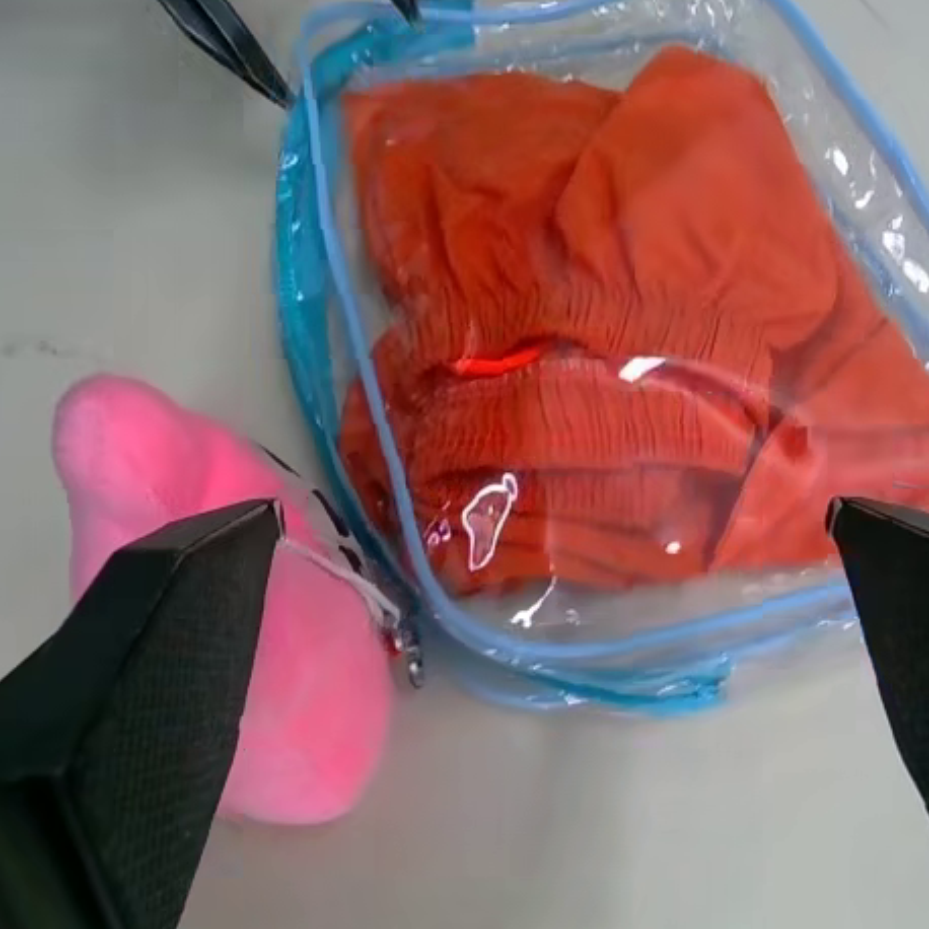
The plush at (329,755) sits 16 centimeters from the camera.
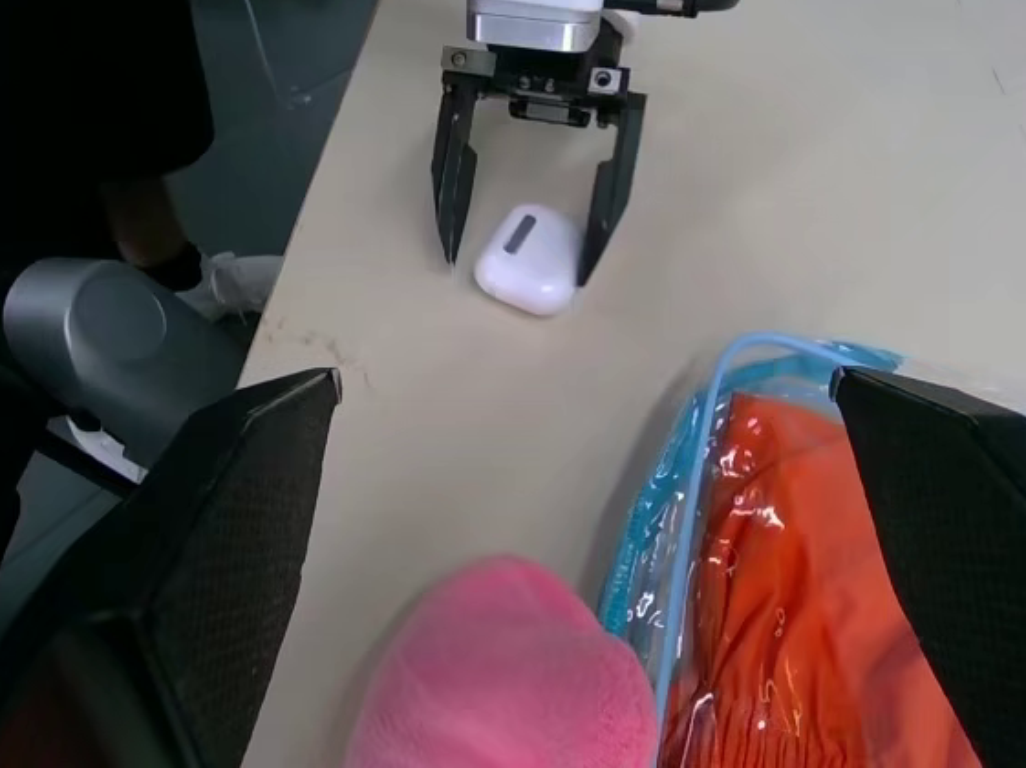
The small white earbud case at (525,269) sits 30 centimeters from the camera.
